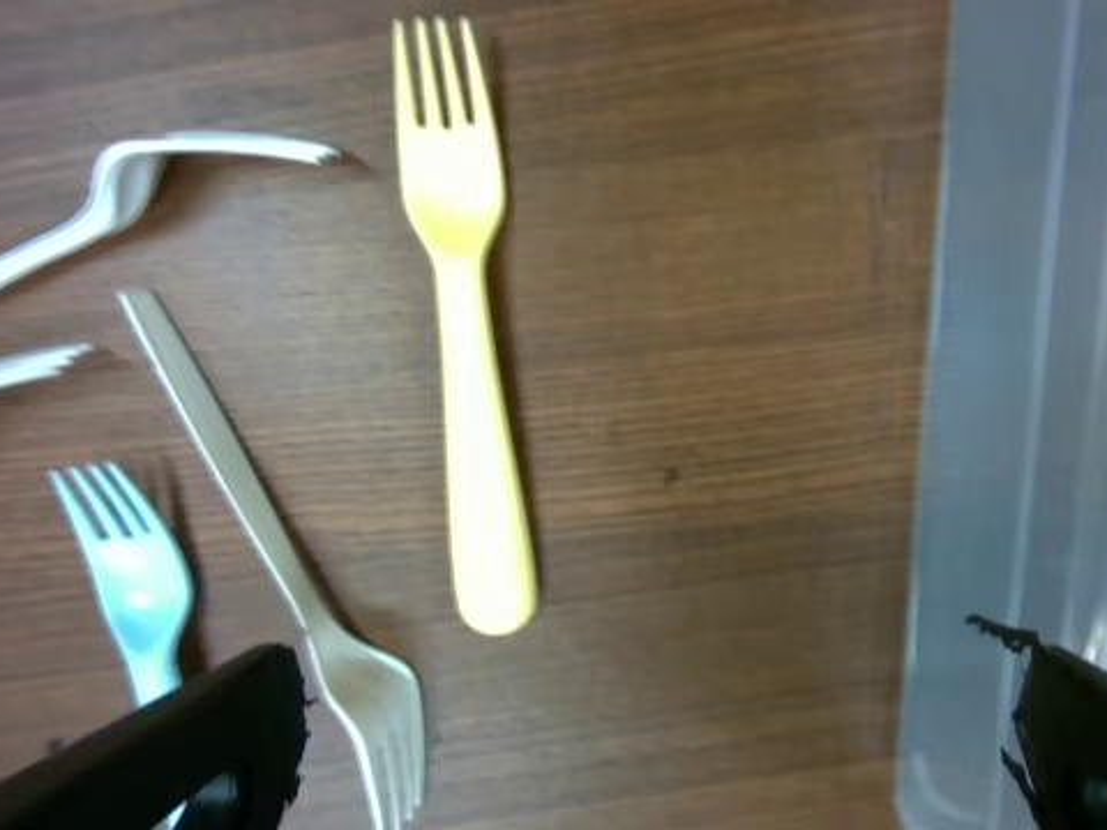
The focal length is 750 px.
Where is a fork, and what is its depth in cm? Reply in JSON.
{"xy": [127, 545], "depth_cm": 20.8}
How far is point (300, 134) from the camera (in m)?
0.20
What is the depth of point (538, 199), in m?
0.20
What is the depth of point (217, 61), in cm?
19.1
